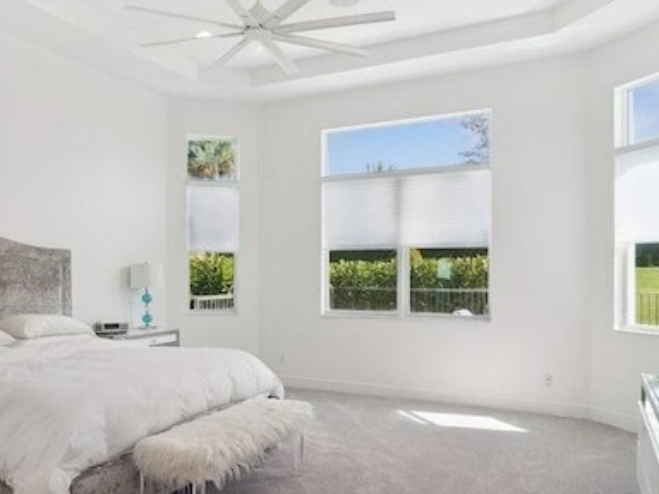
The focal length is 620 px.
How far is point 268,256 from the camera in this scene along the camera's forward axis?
688cm

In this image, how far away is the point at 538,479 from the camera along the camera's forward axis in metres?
3.89

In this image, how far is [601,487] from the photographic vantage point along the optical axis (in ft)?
12.4

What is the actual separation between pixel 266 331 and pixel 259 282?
1.86 ft

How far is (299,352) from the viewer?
675cm

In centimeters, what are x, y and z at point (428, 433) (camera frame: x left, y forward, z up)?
(-76, 488, -146)

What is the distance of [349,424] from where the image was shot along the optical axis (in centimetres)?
509

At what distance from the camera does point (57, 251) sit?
16.6 ft

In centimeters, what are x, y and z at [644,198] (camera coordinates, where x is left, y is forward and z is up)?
(-244, 516, 38)

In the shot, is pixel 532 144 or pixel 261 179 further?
pixel 261 179

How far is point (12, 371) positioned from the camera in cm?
324

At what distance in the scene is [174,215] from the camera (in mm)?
6510

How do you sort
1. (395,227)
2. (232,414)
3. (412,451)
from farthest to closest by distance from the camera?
(395,227) → (412,451) → (232,414)

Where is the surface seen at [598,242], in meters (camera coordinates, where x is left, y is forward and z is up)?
(-2.24, 5.49, 0.03)

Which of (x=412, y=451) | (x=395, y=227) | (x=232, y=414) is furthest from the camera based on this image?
(x=395, y=227)

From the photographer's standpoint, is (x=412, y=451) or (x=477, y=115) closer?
(x=412, y=451)

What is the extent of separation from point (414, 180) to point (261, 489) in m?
3.72

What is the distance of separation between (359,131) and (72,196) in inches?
119

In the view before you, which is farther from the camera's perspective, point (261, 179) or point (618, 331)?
point (261, 179)

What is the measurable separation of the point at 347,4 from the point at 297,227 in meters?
2.54

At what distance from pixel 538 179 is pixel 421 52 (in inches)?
60.6

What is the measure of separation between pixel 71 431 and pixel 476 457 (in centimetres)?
279

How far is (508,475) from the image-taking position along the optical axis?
393cm
